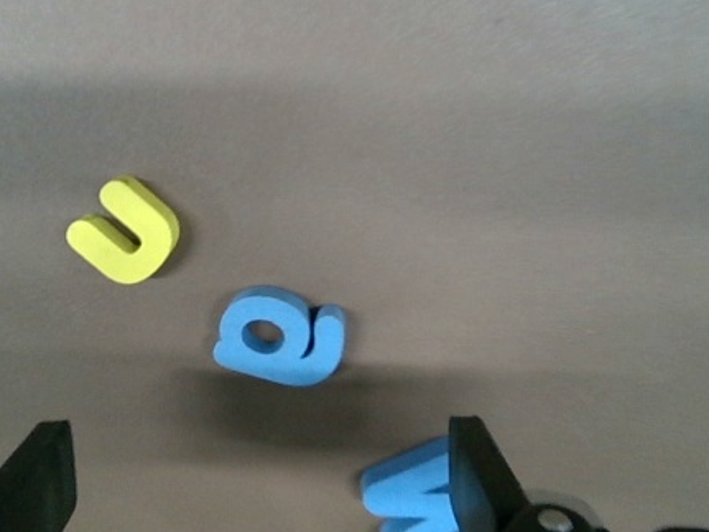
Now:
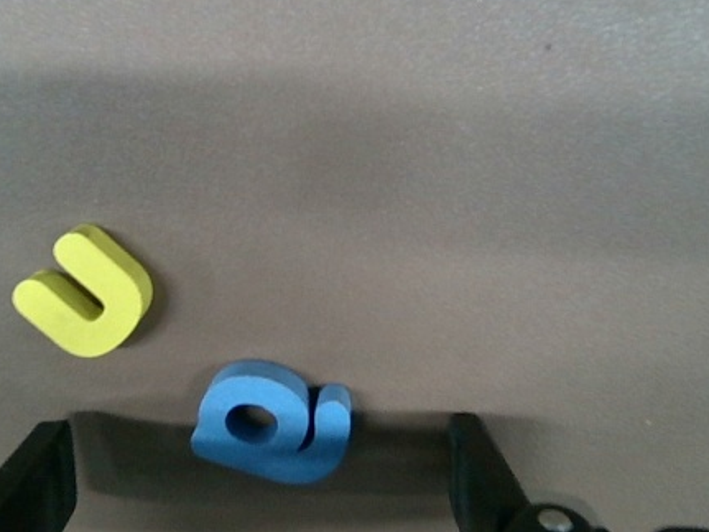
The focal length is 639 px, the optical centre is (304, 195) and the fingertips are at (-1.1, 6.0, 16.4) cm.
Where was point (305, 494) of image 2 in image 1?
[307, 393]
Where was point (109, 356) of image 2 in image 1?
[144, 283]
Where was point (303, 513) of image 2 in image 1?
[307, 413]
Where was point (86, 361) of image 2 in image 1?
[126, 288]
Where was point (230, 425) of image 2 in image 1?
[245, 338]
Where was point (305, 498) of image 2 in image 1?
[307, 396]
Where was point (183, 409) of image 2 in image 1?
[207, 326]
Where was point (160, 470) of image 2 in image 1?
[187, 379]
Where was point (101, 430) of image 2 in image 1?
[138, 347]
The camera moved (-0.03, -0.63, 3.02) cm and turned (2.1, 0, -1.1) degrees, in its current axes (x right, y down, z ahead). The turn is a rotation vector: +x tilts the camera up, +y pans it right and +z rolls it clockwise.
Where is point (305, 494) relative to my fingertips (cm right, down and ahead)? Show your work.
Same point in image 1: (307, 393)
Lens distortion: small
Without the rotation = (307, 393) rotated by (-2.1, 0, 1.1) degrees = (303, 419)
Parallax in y = 419 - 494 = -75 px
Pixels from centre = 419 - 195 = 224 px
Depth = (focal length * move down - pixels from centre * move ahead) / parallax = (639 * (-0.63) - 224 * 3.02) / (-75) = (-402.57 - 676.48) / (-75) = -1079.05 / (-75) = 14.4 cm
Right of the camera = (x - centre x) * depth / focal length = (305 - 304) * 14.4 / 639 = 0.0 cm
Down from the camera = (y - centre y) * depth / focal length = (494 - 195) * 14.4 / 639 = 6.7 cm
From the fingertips = (right, down, depth) - fingertips = (0.0, 6.7, 14.4) - (-1.1, 6.0, 16.4) = (1.1, 0.7, -2.0) cm
Between the fingers? yes
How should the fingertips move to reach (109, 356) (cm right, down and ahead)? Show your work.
Same point in image 1: (144, 283)
Lens distortion: small
Without the rotation = (144, 283) rotated by (-2.1, 0, 1.1) degrees = (141, 304)
Parallax in y = 304 - 356 = -52 px
Pixels from centre = 304 - 195 = 109 px
Depth = (focal length * move down - pixels from centre * move ahead) / parallax = (639 * (-0.63) - 109 * 3.02) / (-52) = (-402.57 - 329.18) / (-52) = -731.75 / (-52) = 14.1 cm
Right of the camera = (x - centre x) * depth / focal length = (109 - 304) * 14.1 / 639 = -4.3 cm
Down from the camera = (y - centre y) * depth / focal length = (356 - 195) * 14.1 / 639 = 3.6 cm
From the fingertips = (right, down, depth) - fingertips = (-4.3, 3.6, 14.1) - (-1.1, 6.0, 16.4) = (-3.2, -2.4, -2.3) cm
Between the fingers? no
